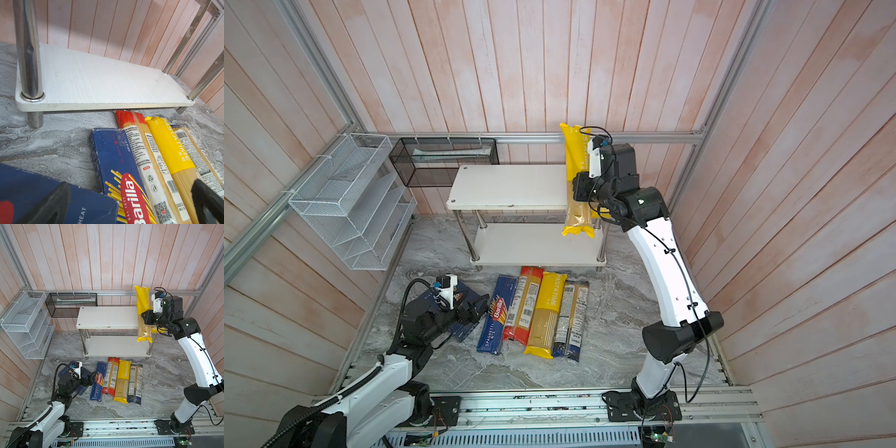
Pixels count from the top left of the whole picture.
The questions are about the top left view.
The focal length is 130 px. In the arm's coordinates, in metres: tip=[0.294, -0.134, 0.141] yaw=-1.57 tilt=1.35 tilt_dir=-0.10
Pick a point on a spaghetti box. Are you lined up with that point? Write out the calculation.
Spaghetti box: pixel (116, 155)
Spot straight below the gripper: (107, 212)
Gap right in the picture ≈ 0.012 m
Gap up in the picture ≈ 0.084 m
Picture right, in the arm's axes = (cos(yaw), sin(yaw)) = (cos(-1.57), sin(-1.57)) = (0.001, -1.000)
Picture up, in the arm's axes = (-sin(yaw), cos(yaw)) = (1.000, 0.001)
Move = gap right × picture right + gap up × picture up = 0.012 × (0.001, -1.000) + 0.084 × (1.000, 0.001) = (0.084, -0.012) m
Target = tip + move = (0.294, -0.134) + (0.084, -0.012) = (0.378, -0.146) m
Length of the move = √(0.084² + (-0.012)²) = 0.085 m
Lined up (within 0.02 m)? 0.085 ≥ 0.02, so no
